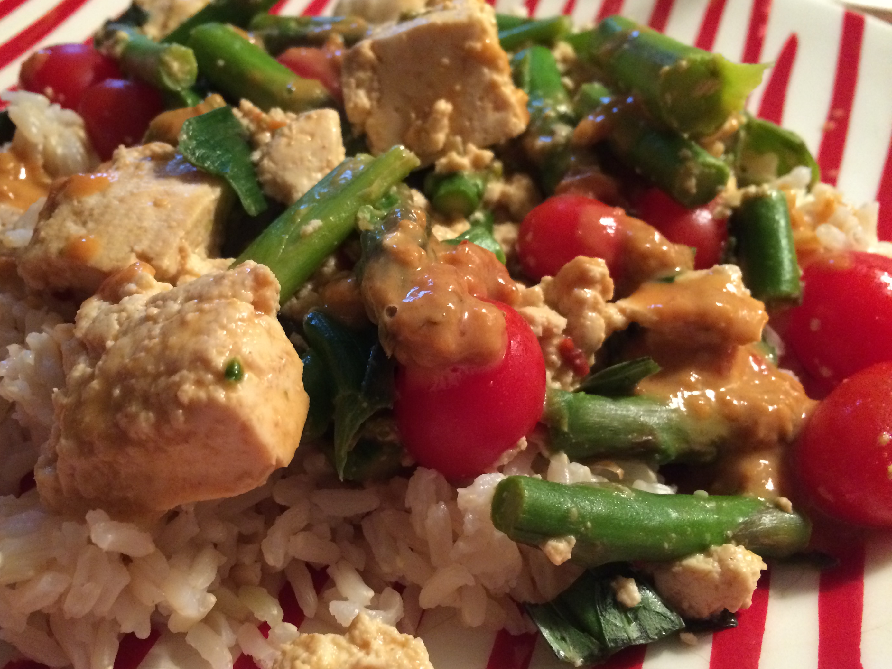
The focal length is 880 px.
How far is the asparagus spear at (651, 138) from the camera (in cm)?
19.1
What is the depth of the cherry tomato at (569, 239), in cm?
18.0
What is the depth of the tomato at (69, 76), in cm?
28.7
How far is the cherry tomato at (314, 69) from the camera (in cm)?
23.8
